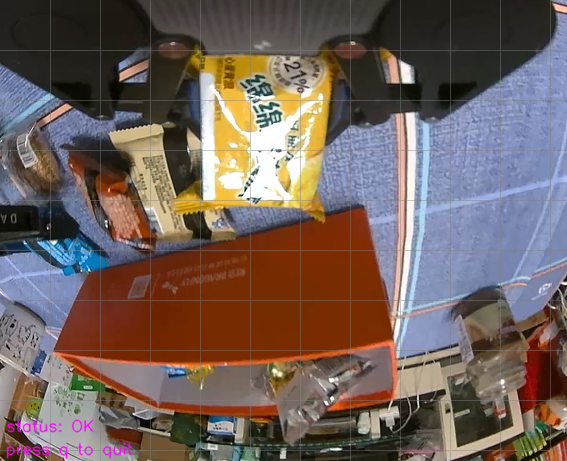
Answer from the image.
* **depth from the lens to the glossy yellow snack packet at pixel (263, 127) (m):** 0.11
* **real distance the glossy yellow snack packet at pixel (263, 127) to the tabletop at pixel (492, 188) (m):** 0.20
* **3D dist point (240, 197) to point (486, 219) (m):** 0.22
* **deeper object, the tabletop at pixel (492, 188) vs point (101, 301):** point (101, 301)
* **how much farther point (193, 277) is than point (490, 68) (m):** 0.16
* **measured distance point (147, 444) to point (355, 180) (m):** 1.86
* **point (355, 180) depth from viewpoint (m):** 0.20
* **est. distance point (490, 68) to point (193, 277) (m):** 0.21
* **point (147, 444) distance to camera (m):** 1.28
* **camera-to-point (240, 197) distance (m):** 0.13
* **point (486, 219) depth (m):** 0.22
